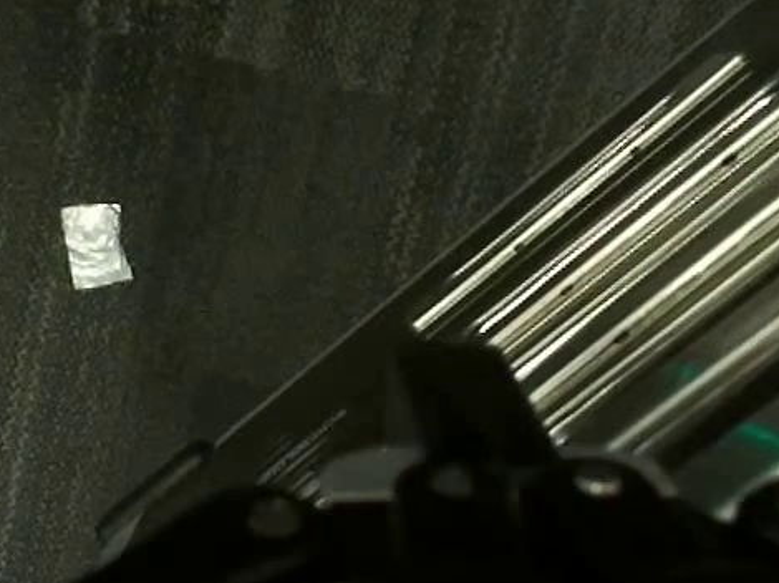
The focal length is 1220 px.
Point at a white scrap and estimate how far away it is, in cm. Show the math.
Position in the image: (96, 245)
Opposite edges: (88, 204), (104, 287)
Span in the image = √((104 - 88)² + (287 - 204)²) = 85 px
True span ≈ 7.3 cm
Depth = focal length × true span / span in the image = 1220 × 7.3 / 85 = 104.8 cm
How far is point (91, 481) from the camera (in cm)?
108.8
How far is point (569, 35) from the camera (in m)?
1.001
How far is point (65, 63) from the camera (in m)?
1.033
